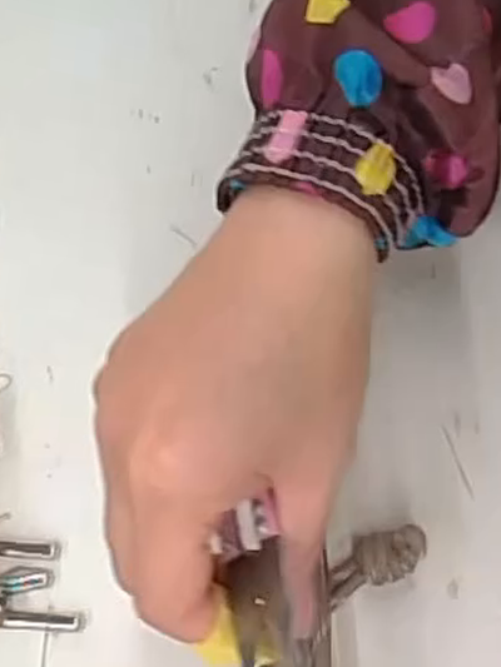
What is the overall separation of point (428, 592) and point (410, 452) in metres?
0.04

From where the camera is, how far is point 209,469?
0.732 ft

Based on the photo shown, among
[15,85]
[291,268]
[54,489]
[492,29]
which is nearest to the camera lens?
[291,268]

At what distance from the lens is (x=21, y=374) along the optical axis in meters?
0.34

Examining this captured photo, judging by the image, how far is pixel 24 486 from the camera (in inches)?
12.85

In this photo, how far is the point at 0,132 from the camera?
366 mm

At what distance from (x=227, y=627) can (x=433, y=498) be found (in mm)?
88

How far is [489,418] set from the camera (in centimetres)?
30.6

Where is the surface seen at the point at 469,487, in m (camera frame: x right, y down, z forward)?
(0.075, 0.052, 0.301)

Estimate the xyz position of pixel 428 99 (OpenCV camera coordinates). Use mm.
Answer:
(48, -63, 226)

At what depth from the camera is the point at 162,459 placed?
0.22 m

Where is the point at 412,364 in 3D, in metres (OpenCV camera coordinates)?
(0.059, 0.011, 0.315)

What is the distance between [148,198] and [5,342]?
7.5cm

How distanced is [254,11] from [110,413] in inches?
7.88

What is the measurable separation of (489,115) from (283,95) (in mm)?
61

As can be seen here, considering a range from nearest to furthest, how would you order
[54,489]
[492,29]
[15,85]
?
[492,29], [54,489], [15,85]

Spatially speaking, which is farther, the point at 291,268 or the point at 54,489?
the point at 54,489

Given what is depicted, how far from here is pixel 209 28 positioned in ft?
1.19

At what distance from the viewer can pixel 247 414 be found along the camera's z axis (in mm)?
224

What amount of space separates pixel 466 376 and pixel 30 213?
0.18m

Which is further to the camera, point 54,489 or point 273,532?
point 54,489

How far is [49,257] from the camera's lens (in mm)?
352

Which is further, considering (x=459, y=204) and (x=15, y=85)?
(x=15, y=85)
